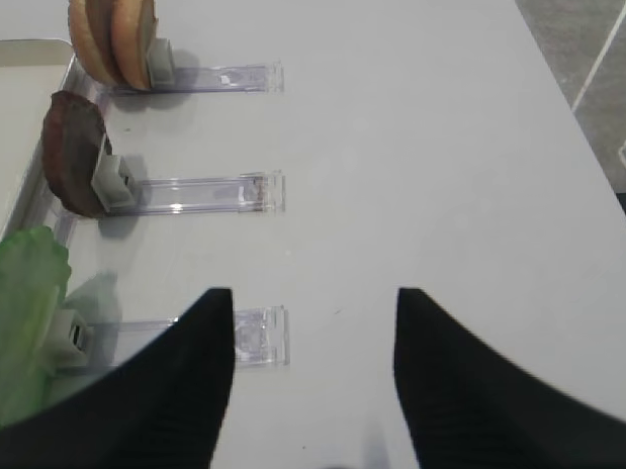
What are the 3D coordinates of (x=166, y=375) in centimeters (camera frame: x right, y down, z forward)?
(-2.3, 2.2, 7.8)

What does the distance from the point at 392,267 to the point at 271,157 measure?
0.464 feet

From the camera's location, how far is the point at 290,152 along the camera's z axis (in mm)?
417

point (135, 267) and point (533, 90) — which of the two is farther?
point (533, 90)

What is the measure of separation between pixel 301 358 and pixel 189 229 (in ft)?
0.424

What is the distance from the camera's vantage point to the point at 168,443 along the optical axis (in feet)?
0.226

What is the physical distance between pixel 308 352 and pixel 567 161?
28.4cm

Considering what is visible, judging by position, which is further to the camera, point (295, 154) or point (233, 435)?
point (295, 154)

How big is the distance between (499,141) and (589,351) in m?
0.195

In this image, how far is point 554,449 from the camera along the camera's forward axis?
0.190 feet

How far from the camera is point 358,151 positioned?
0.421 metres

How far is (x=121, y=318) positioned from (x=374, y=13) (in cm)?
42.1

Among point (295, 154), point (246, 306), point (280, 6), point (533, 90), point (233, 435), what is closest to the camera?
point (233, 435)

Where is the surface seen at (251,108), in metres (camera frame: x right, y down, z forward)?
(-0.057, -0.116, 0.450)

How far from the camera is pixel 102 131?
34.8 centimetres

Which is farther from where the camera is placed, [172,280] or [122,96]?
[122,96]

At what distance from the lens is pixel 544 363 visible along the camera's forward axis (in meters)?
0.317

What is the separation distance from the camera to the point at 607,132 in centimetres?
161.0

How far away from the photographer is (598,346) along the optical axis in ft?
1.069

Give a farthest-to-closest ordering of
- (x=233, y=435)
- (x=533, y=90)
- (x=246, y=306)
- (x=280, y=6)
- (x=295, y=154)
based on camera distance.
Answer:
(x=280, y=6) → (x=533, y=90) → (x=295, y=154) → (x=246, y=306) → (x=233, y=435)

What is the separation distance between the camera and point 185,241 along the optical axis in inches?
14.17

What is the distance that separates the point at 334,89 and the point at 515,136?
6.73 inches

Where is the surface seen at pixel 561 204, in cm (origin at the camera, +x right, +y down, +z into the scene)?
(19.9, -2.4, 39.6)
